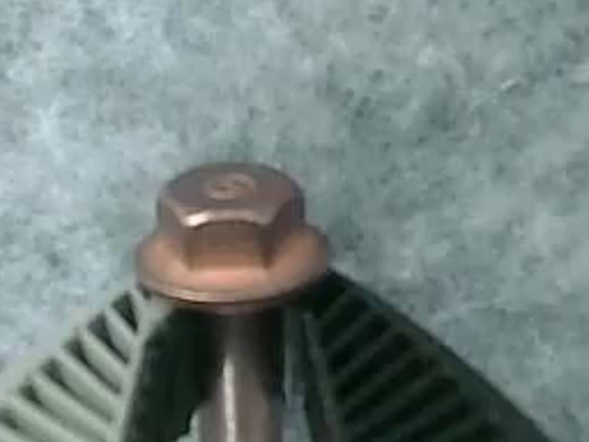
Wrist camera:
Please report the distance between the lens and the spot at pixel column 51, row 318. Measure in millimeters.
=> approx. 133mm
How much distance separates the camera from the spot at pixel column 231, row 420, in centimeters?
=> approx. 11.2cm
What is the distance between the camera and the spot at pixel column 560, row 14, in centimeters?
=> approx. 12.7cm
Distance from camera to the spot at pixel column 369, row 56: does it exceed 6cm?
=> yes
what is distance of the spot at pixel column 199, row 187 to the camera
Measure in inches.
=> approx. 4.1in
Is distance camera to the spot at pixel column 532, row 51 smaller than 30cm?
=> yes
